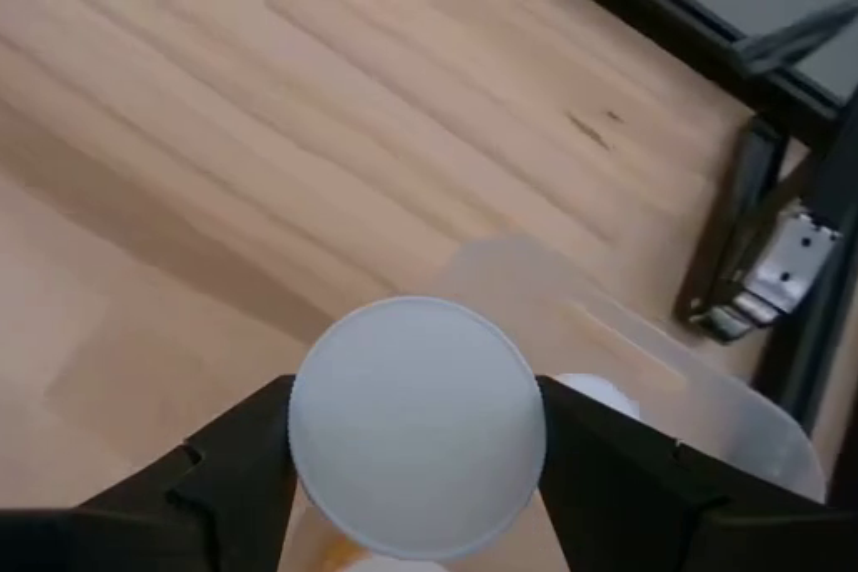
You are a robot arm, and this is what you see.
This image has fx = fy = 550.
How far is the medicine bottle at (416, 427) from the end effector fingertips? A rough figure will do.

0.02 m

